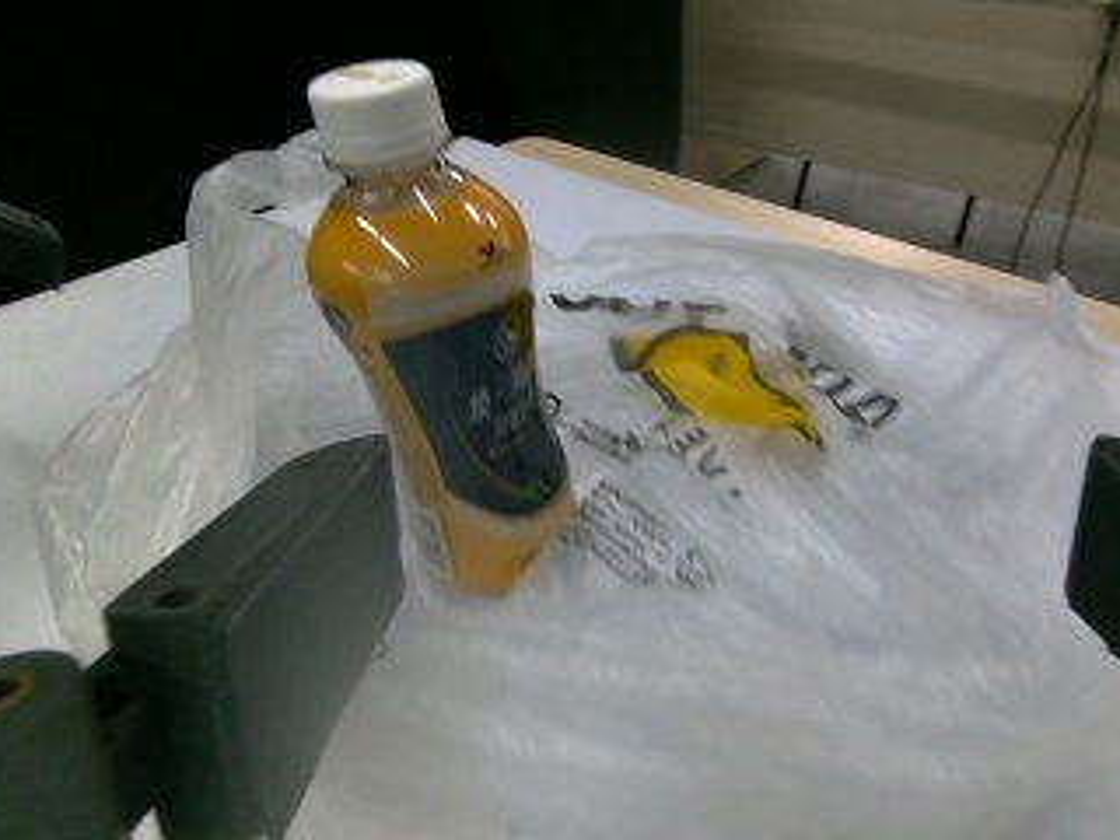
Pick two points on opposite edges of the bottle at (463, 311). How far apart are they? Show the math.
Real span ~ 5.1 cm
Edge pixels: (353, 356), (531, 285)
Span in the image = sqrt((531 - 353)**2 + (356 - 285)**2) = 192 px
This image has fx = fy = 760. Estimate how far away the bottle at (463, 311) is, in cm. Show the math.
Distance from the camera = focal length * real span / span in the image = 760 * 5.1 / 192 = 20.2 cm
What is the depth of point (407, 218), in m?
0.190
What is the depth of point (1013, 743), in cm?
21.1
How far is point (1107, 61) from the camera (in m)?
1.199
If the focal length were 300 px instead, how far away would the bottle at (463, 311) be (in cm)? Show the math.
Distance from the camera = focal length * real span / span in the image = 300 * 5.1 / 192 = 8.0 cm
